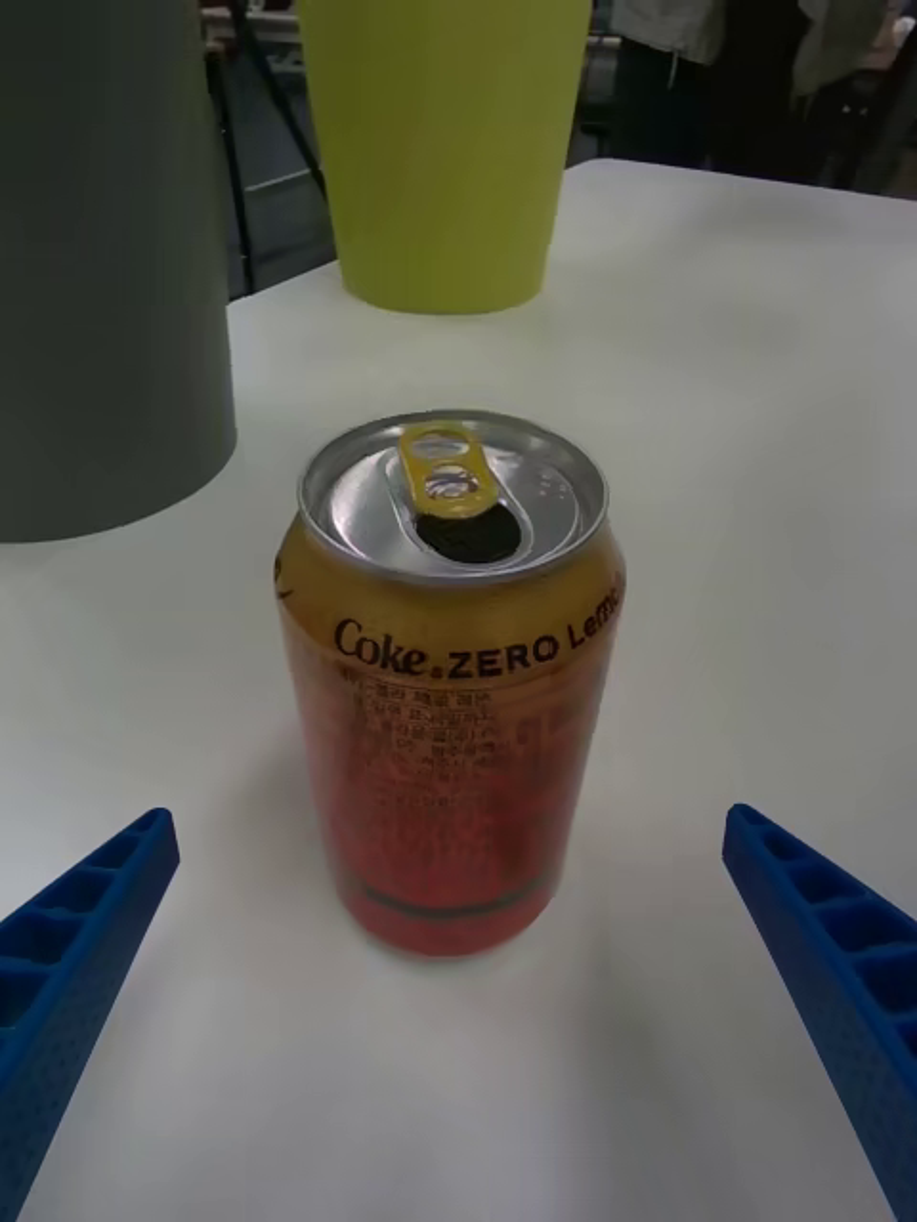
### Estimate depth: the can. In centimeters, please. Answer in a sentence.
Its depth is about 13 centimeters.

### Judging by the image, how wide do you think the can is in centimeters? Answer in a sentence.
I'd estimate 6 centimeters.

